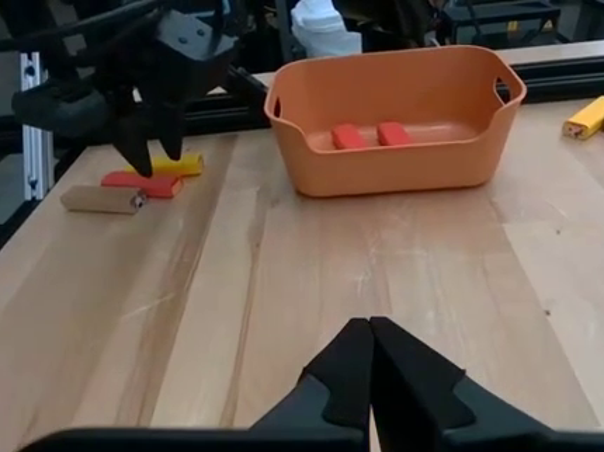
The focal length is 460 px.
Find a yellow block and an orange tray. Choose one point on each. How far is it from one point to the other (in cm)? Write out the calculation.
Yellow block: pixel (583, 125), depth ≈ 42.4 cm
Orange tray: pixel (420, 89), depth ≈ 44.9 cm
Difference in the image plane ≈ 15.4 cm
Depth difference = 44.9 - 42.4 = 2.5 cm
Total distance = sqrt(difference in the image plane^2 + depth difference^2) = sqrt(15.4^2 + 2.5^2) = 15.6 cm
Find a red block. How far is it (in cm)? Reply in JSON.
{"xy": [162, 187], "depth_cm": 41.9}
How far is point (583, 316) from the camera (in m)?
0.273
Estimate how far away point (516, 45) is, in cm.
195.1
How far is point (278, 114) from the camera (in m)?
0.423
